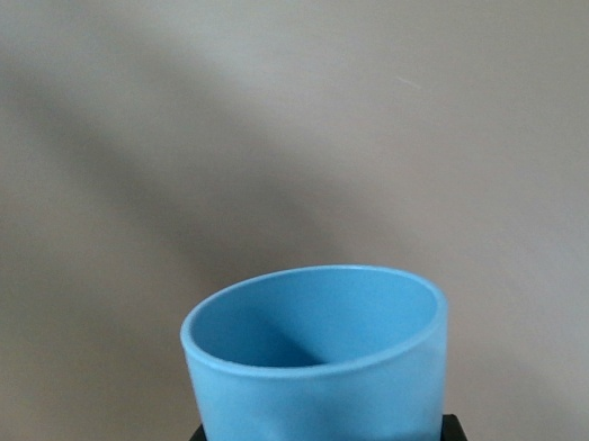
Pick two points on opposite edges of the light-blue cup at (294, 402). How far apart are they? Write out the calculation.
True size ≈ 7.0 cm
Edge pixels: (197, 402), (442, 402)
Size in pixels = 442 - 197 = 245 px
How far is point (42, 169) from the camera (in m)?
0.38
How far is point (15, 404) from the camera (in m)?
0.41
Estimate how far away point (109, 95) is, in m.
0.36
